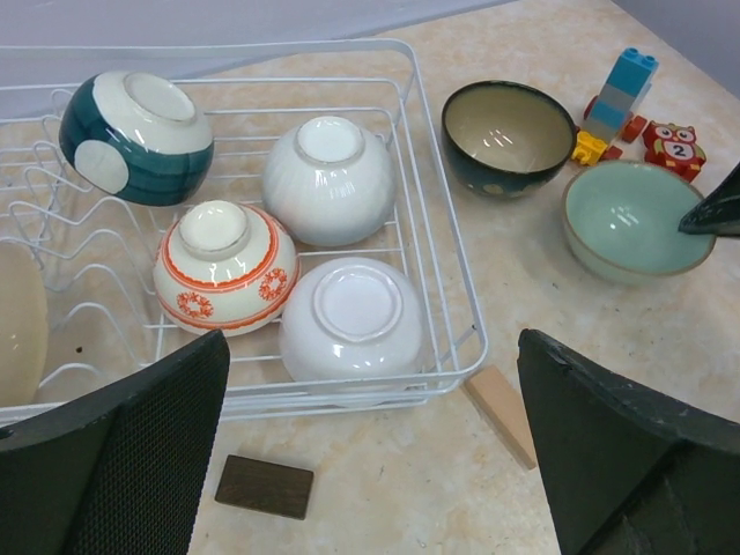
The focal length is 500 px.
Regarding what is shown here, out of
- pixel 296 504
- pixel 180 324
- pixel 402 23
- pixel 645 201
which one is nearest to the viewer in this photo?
pixel 296 504

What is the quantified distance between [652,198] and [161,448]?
1.497 feet

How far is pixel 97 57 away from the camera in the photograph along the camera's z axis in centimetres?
52.6

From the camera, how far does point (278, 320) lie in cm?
37.9

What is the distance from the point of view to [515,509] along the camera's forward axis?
341mm

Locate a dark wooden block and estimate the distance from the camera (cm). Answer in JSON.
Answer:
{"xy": [264, 487], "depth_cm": 32.9}

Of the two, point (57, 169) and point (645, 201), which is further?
point (57, 169)

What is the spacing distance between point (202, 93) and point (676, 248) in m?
0.498

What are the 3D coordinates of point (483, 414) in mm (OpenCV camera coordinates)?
(85, 103, 373)

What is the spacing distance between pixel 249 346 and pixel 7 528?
340 mm

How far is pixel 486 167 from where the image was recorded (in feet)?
1.390

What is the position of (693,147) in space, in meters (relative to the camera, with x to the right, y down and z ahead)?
(0.342, -0.138, 0.521)

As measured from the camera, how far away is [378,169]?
40.4cm

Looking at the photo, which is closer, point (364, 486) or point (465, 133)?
point (364, 486)

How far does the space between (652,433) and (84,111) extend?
0.398m

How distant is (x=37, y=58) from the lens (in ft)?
1.627

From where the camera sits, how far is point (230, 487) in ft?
1.078

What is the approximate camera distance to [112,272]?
42.1 cm
